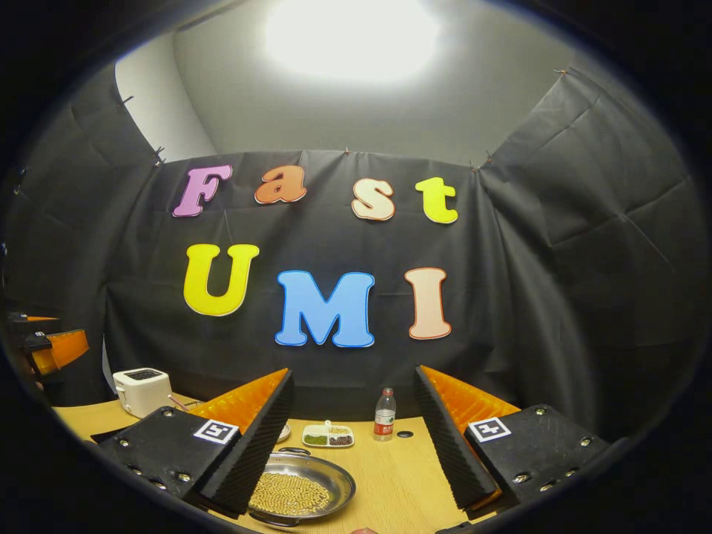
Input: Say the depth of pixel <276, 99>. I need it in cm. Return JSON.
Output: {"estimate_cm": 163.9}
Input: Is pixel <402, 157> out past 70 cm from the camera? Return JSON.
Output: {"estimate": true}
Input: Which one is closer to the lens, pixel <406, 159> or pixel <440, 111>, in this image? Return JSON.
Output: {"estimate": "pixel <406, 159>"}
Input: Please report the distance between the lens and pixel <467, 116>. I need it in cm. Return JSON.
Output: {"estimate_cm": 166.4}
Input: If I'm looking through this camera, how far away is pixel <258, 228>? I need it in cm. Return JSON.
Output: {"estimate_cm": 89.6}
